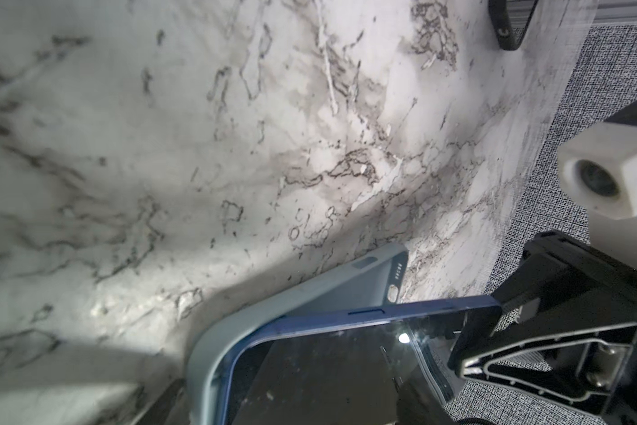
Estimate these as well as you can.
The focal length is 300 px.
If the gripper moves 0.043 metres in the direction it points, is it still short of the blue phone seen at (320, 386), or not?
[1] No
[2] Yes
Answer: 1
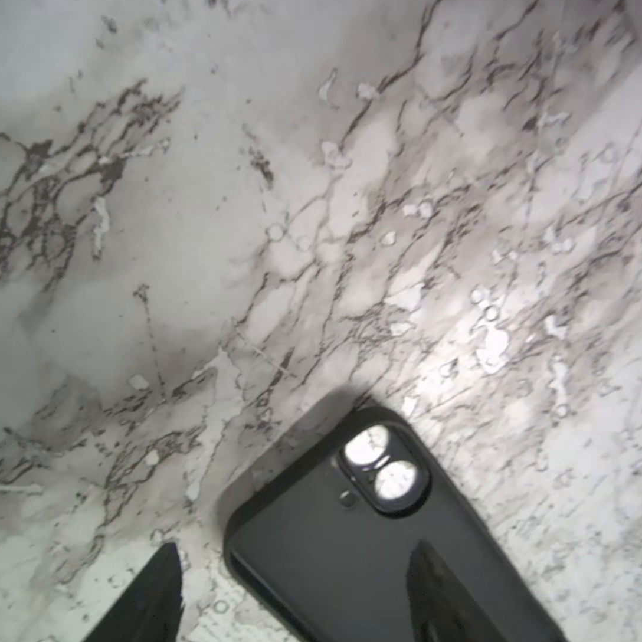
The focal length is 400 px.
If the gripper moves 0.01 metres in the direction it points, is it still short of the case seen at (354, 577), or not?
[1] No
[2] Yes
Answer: 2
